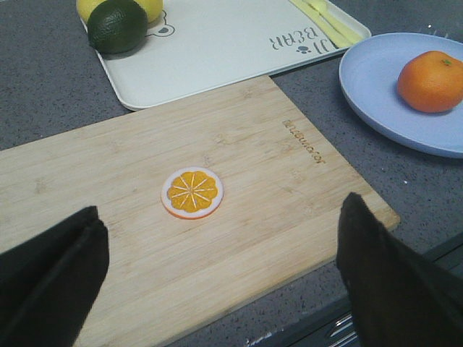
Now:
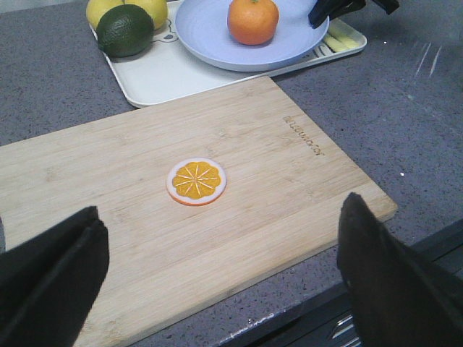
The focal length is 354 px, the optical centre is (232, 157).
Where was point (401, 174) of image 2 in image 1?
[405, 182]
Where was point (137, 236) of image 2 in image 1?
[130, 253]
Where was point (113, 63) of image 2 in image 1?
[105, 60]
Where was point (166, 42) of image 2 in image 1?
[161, 36]
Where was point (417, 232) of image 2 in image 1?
[419, 245]
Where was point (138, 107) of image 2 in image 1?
[132, 110]
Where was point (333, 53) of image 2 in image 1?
[336, 48]
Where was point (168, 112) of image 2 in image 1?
[163, 115]
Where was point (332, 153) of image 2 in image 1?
[333, 161]
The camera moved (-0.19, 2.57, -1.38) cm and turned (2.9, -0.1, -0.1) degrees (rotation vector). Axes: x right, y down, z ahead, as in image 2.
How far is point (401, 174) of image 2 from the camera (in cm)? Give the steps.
In image 1: (405, 182)
Lens distortion: small
Without the rotation = (405, 182) rotated by (-2.9, 0.1, 0.1) degrees = (407, 200)
Parallax in y = 200 - 174 = 26 px
Pixels from centre = 200 - 157 = 43 px
Depth = (focal length * move down - pixels from centre * move ahead) / parallax = (354 * 2.57 - 43 * (-1.38)) / 26 = (909.78 - (-59.34)) / 26 = 969.12 / 26 = 37.3 cm
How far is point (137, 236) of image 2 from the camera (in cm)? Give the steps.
In image 1: (130, 253)
Lens distortion: small
Without the rotation = (130, 253) rotated by (-2.9, 0.1, 0.1) degrees = (129, 272)
Parallax in y = 272 - 236 = 36 px
Pixels from centre = 272 - 157 = 115 px
Depth = (focal length * move down - pixels from centre * move ahead) / parallax = (354 * 2.57 - 115 * (-1.38)) / 36 = (909.78 - (-158.7)) / 36 = 1068.48 / 36 = 29.7 cm
